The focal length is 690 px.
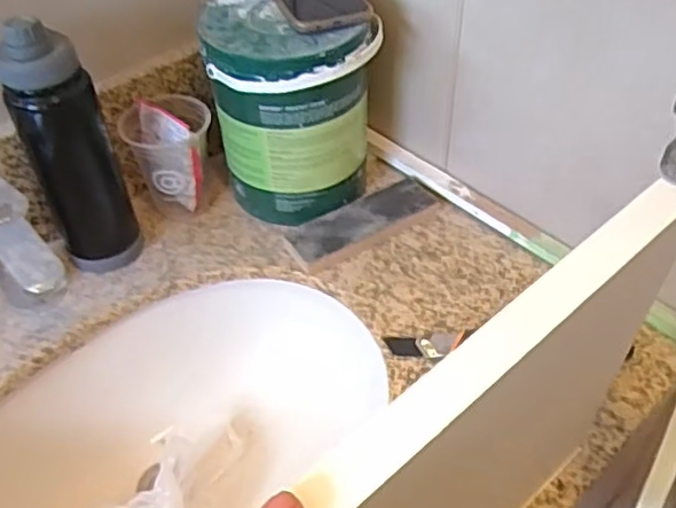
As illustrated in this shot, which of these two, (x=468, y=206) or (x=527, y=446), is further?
(x=468, y=206)

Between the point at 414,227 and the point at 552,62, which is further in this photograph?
the point at 414,227

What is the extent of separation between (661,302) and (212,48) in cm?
50.2

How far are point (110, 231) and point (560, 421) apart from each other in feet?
1.589

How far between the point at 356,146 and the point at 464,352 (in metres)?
0.484

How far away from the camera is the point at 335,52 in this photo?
65.6 cm

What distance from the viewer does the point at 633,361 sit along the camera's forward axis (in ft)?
2.133

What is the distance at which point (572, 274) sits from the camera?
0.327 metres

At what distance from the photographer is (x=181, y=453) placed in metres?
0.738

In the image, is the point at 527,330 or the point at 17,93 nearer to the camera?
the point at 527,330

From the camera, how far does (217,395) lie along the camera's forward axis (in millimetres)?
848

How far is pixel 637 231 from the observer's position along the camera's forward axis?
344 mm

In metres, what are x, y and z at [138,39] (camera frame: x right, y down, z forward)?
(-0.216, -0.231, 0.750)

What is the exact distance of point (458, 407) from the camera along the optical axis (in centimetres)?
28.1

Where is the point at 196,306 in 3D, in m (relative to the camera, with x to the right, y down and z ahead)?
(-0.168, 0.063, 0.826)

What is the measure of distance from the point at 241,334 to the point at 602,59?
0.510m

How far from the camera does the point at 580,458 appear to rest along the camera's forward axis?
0.584 m

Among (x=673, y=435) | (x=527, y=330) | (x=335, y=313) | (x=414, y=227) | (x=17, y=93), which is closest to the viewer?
(x=527, y=330)

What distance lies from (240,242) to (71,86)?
24.7cm

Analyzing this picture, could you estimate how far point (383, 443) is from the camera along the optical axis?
0.271 metres

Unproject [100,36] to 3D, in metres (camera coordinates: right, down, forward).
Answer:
(-0.245, -0.224, 0.716)

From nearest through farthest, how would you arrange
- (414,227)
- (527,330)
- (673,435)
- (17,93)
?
1. (527,330)
2. (17,93)
3. (673,435)
4. (414,227)

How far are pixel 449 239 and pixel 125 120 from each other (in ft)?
1.248
